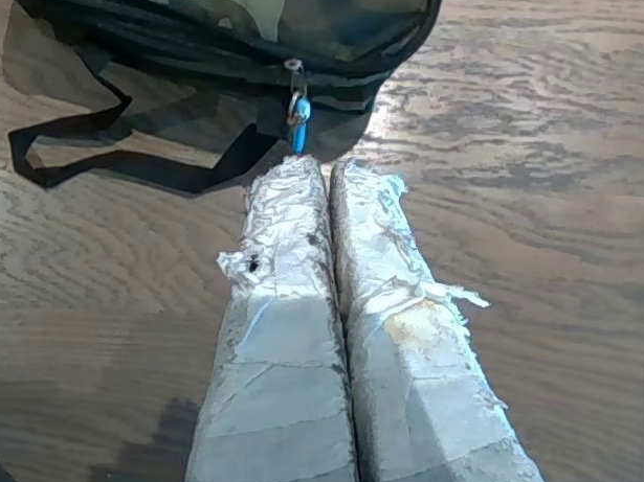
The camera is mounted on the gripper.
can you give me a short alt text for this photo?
a gripper's worn, whitish wrapped fingers pointing toward a camouflage bag on a brown wood-grain surface.

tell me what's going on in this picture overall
two gripper fingers covered in frayed, pale wrapping reach up from the bottom of the view. in front of them is a camo-patterned bag with a black strap and a bit of blue hanging near its edge. everything is on a brown wood-grain surface with some light reflecting off it.

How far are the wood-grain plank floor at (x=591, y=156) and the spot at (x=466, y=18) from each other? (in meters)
That's roughly 0.166 m.

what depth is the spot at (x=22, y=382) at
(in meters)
0.575 m or so.

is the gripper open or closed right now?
it looks closed, with the two fingers right next to each other.

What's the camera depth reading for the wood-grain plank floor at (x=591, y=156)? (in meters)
It's roughly 0.620 m from the lens.

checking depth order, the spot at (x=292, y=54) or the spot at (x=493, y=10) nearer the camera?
Pretty sure it's the spot at (x=292, y=54).

